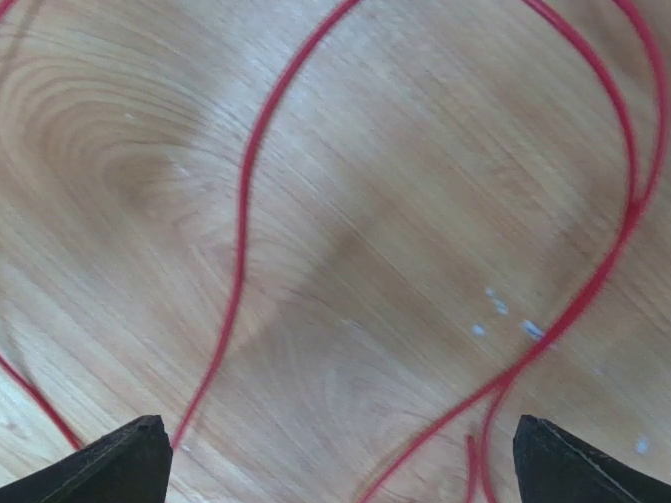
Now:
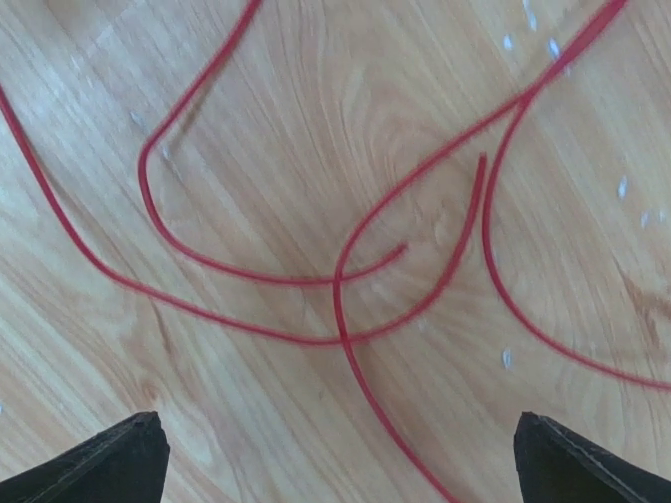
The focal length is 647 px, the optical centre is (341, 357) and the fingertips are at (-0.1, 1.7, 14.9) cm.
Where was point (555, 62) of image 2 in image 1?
[538, 341]
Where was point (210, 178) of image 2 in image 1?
[225, 462]
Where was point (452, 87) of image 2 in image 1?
[428, 375]
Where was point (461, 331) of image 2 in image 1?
out of view
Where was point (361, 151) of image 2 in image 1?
[351, 434]
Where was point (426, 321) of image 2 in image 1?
out of view
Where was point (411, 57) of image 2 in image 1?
[380, 354]
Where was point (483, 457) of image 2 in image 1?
out of view
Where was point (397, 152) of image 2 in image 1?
[386, 433]
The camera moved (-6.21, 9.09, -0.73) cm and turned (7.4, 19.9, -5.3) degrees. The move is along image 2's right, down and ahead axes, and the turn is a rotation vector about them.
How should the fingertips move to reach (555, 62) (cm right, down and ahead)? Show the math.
Same point in image 1: (538, 341)
Lens distortion: small
Without the rotation = (538, 341) rotated by (-7.4, -19.9, 5.3) degrees = (305, 432)
Parallax in y = 432 - 62 = 370 px
Pixels from centre = 432 - 357 = 75 px
Depth = (focal length * move down - pixels from centre * move ahead) / parallax = (647 * 9.09 - 75 * (-0.73)) / 370 = (5881.23 - (-54.75)) / 370 = 5935.98 / 370 = 16.0 cm
Right of the camera = (x - centre x) * depth / focal length = (555 - 341) * 16.0 / 647 = 5.3 cm
Down from the camera = (y - centre y) * depth / focal length = (62 - 357) * 16.0 / 647 = -7.3 cm
From the fingertips = (right, down, depth) - fingertips = (5.3, -7.3, 16.0) - (-0.1, 1.7, 14.9) = (5.4, -9.0, 1.1) cm
Between the fingers? no
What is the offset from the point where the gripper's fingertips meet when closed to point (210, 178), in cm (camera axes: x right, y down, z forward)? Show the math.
Same point in image 1: (225, 462)
Lens distortion: small
Without the rotation = (225, 462) rotated by (-7.4, -19.9, 5.3) degrees = (-58, 548)
Parallax in y = 548 - 178 = 370 px
Pixels from centre = 548 - 357 = 191 px
Depth = (focal length * move down - pixels from centre * move ahead) / parallax = (647 * 9.09 - 191 * (-0.73)) / 370 = (5881.23 - (-139.43)) / 370 = 6020.66 / 370 = 16.3 cm
Right of the camera = (x - centre x) * depth / focal length = (210 - 341) * 16.3 / 647 = -3.3 cm
Down from the camera = (y - centre y) * depth / focal length = (178 - 357) * 16.3 / 647 = -4.5 cm
From the fingertips = (right, down, depth) - fingertips = (-3.3, -4.5, 16.3) - (-0.1, 1.7, 14.9) = (-3.2, -6.2, 1.4) cm
Between the fingers? no
